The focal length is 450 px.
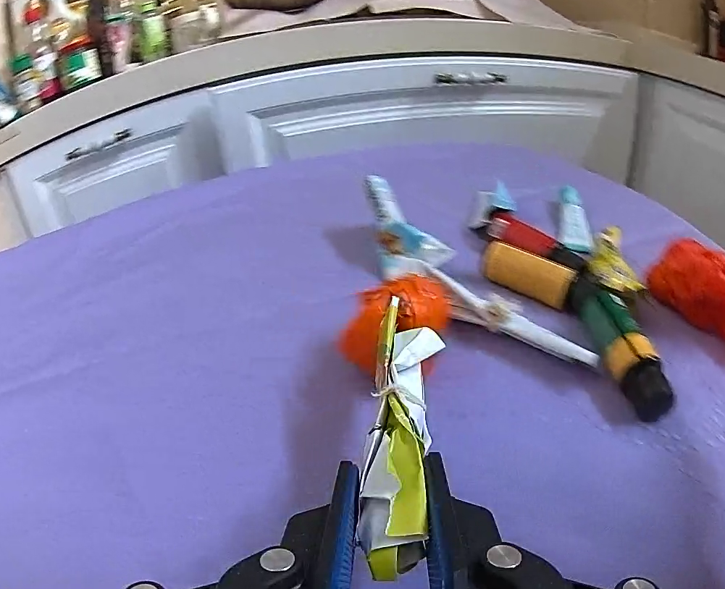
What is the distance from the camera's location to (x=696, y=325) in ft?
0.644

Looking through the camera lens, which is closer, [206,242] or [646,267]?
[646,267]

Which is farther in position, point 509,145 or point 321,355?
point 509,145

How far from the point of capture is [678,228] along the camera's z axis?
0.995 ft

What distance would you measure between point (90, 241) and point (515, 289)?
0.398m

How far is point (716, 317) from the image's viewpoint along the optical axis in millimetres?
179

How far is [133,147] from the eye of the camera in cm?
62.7

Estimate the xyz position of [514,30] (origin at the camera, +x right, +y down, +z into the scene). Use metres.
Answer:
(0.249, -0.469, 0.640)

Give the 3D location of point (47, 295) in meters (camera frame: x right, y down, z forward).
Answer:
(-0.271, -0.011, 0.314)

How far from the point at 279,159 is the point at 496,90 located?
37.1cm

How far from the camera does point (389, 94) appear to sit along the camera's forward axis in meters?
0.643

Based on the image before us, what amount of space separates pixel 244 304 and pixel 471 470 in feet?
0.547

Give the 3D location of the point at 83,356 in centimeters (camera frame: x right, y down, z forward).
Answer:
(-17.3, 3.1, 23.4)

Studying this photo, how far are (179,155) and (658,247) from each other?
661 millimetres

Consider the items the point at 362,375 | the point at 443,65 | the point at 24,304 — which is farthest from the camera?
the point at 443,65

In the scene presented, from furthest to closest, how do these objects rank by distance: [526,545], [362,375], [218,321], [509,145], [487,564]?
[509,145] → [218,321] → [362,375] → [526,545] → [487,564]

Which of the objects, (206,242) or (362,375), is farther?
(206,242)

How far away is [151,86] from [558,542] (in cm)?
73.0

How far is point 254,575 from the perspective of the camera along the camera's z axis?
6.7 centimetres

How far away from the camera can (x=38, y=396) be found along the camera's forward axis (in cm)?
20.8

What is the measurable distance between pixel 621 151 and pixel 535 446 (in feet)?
2.817

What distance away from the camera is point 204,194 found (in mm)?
441

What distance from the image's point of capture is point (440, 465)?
10.3 cm
